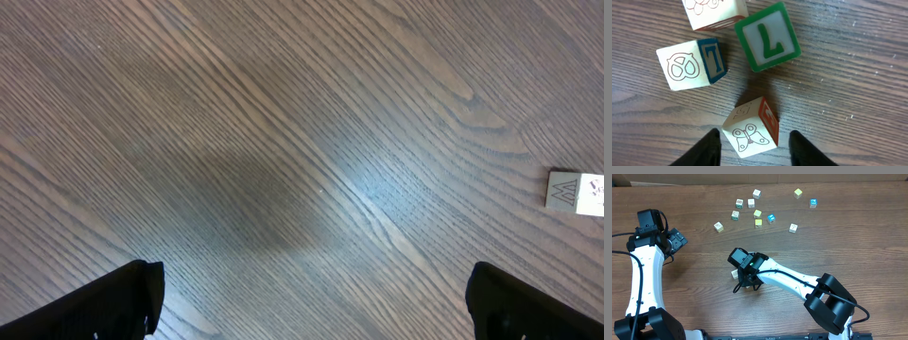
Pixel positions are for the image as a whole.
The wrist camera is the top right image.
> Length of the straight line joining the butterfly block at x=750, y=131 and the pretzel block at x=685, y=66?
5.9 cm or so.
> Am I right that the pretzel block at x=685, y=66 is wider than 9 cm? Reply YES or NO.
NO
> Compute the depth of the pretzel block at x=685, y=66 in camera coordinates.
Depth: 9.4 cm.
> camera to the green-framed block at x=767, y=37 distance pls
Its depth is about 8.0 cm.
